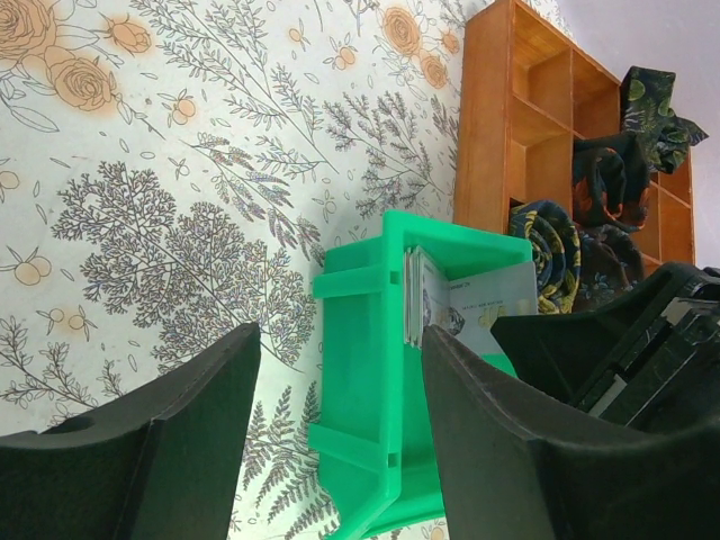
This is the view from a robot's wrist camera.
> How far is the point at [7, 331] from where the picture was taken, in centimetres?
~20.9 centimetres
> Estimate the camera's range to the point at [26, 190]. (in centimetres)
~22.0 centimetres
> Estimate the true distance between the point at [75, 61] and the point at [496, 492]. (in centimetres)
~26.9 centimetres
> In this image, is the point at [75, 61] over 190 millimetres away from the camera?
yes
